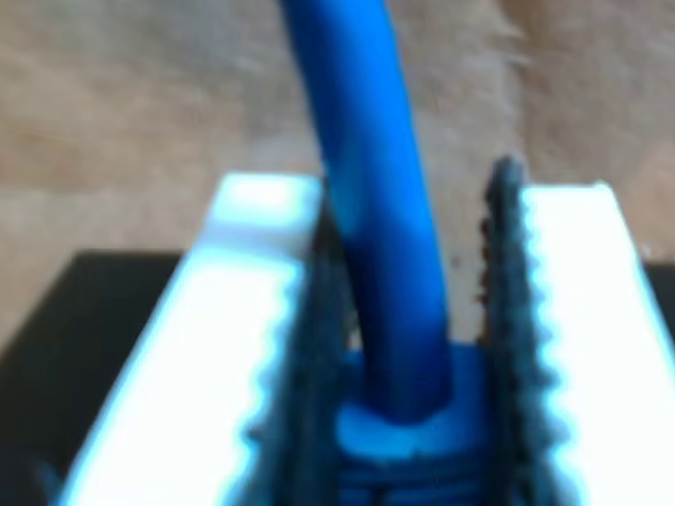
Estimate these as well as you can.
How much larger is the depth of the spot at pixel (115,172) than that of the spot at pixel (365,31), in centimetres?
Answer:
2.6 centimeters
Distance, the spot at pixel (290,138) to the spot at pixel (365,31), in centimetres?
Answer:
2.5 centimeters
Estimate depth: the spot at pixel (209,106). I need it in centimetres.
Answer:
10.0 centimeters
